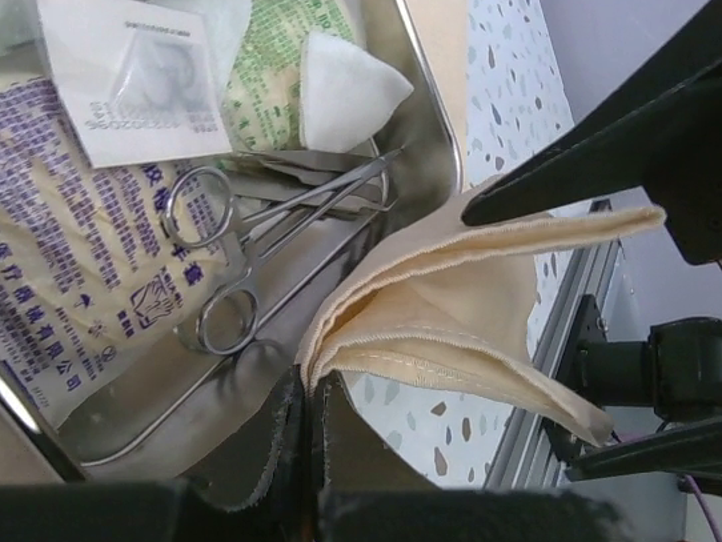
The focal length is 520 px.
Looking at this photo, what's the depth of point (578, 354) in centimeters? Reply in plain English. 51.1 cm, roughly.
Estimate the camera's range to point (168, 133). (in centimeters) Reply in plain English. The camera is 16.5 cm from point (168, 133).
From where this photo was taken, how far away is point (656, 441) in centimeters? Reply in plain English. Somewhere near 13.7 cm.
Has point (573, 298) got more than 33 cm of space between it and the camera? Yes
In this picture, how far from the camera is point (96, 132) in centimeters? Reply in plain English. I'd estimate 14.0 cm.
distance point (168, 133) and point (333, 340)
(in centimeters) Reply in plain English. Estimated: 9.0 cm.
Point (339, 247) and point (333, 340): which of them is farther from the lens? Reply in plain English. Point (339, 247) is further away.
